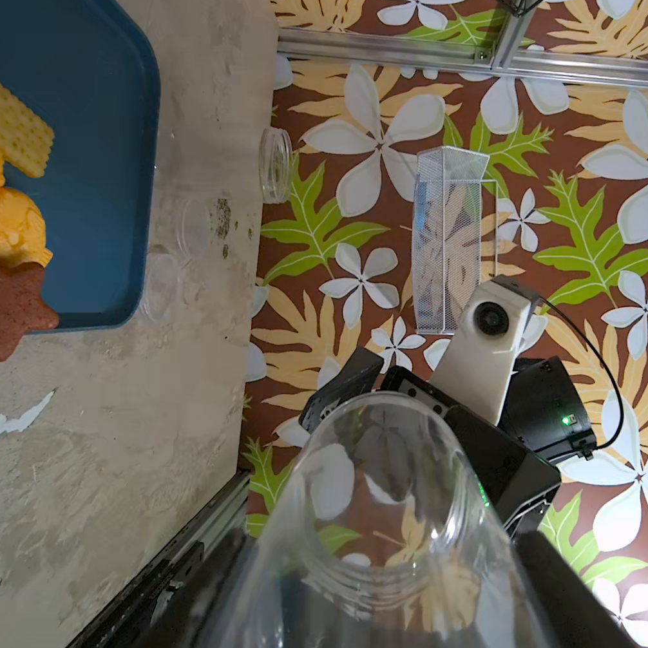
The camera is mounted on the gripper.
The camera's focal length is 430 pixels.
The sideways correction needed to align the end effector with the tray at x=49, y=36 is 207 mm left.
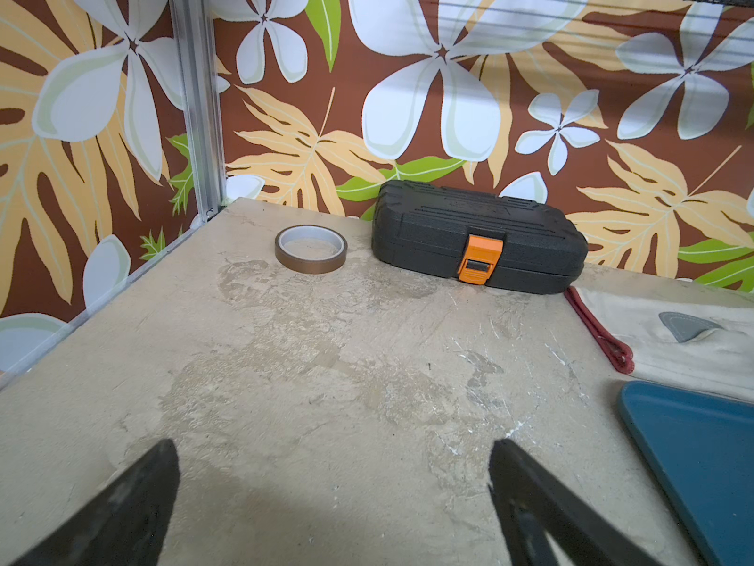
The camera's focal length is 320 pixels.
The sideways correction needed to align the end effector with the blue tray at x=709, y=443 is 284 mm right.
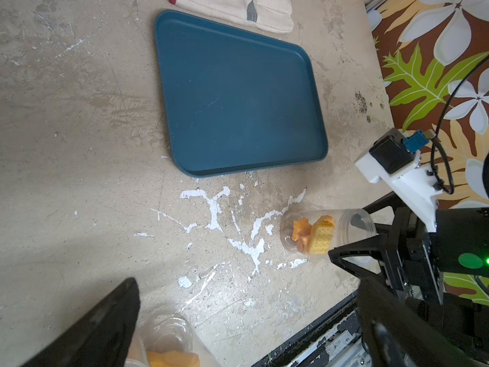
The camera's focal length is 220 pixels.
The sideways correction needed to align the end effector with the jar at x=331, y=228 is 112 mm right.
